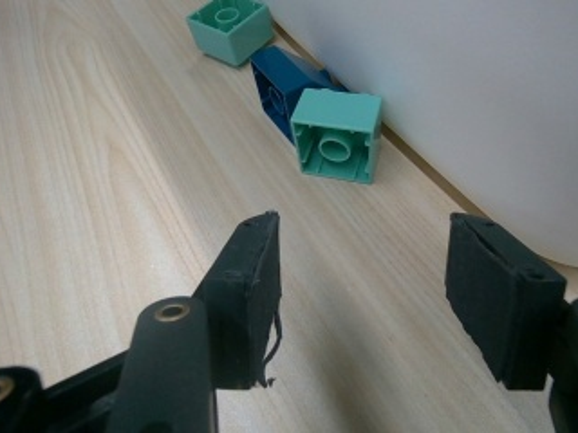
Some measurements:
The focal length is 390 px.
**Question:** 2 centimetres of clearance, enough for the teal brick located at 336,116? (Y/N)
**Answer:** N.

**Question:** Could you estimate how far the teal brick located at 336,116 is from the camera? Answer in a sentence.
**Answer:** Looking through the camera, the teal brick located at 336,116 is about 14.6 centimetres away.

